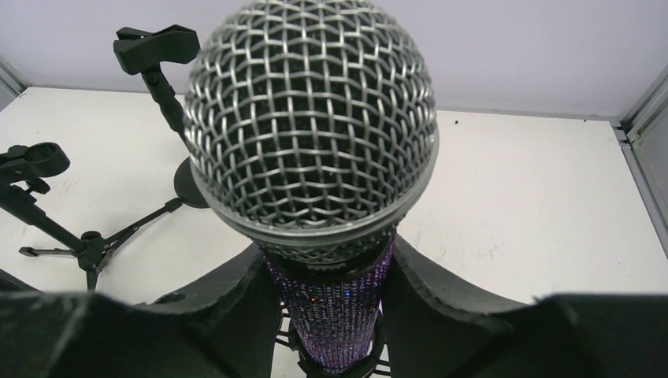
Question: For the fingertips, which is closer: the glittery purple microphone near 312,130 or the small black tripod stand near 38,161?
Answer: the glittery purple microphone

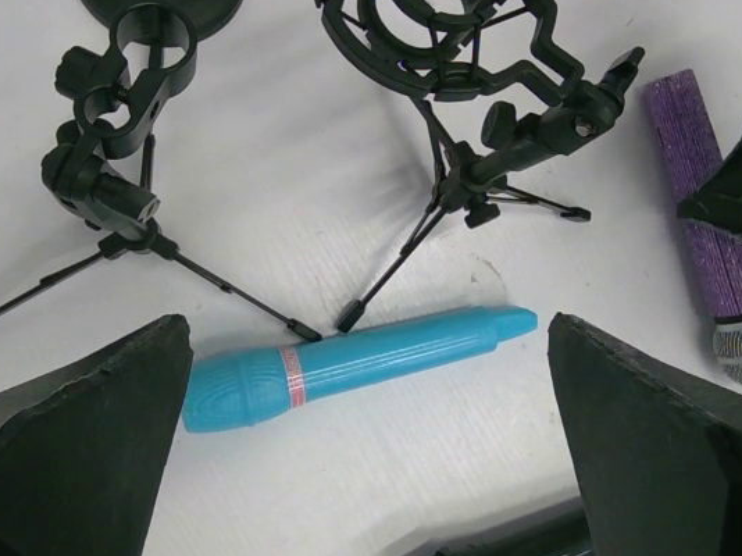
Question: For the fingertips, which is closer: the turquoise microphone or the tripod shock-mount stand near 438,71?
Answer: the tripod shock-mount stand

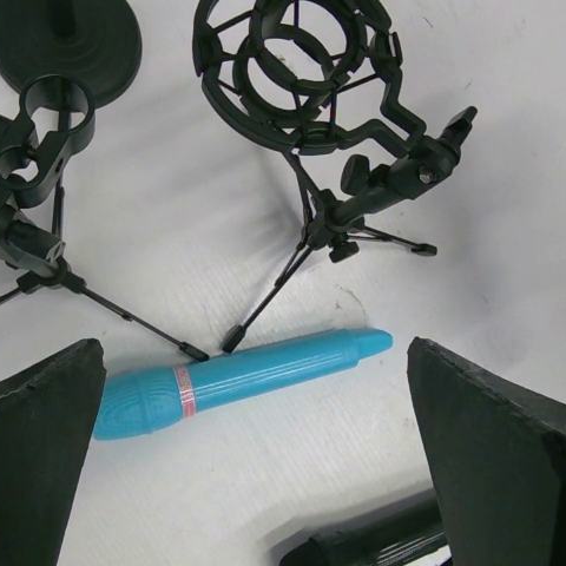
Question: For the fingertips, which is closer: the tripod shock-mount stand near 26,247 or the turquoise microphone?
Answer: the tripod shock-mount stand

